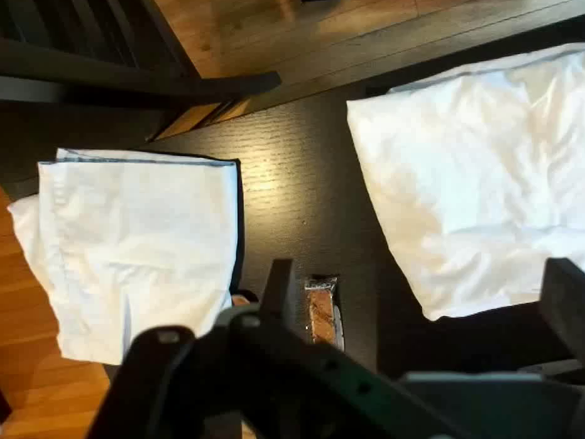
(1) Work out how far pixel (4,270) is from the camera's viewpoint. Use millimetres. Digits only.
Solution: 1699
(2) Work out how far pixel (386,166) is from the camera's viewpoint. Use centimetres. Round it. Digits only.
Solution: 46
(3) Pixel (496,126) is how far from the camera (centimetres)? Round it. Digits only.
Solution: 43
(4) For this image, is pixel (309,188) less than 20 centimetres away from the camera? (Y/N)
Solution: N
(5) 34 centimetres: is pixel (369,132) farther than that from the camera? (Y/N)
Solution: Y
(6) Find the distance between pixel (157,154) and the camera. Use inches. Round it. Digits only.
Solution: 21
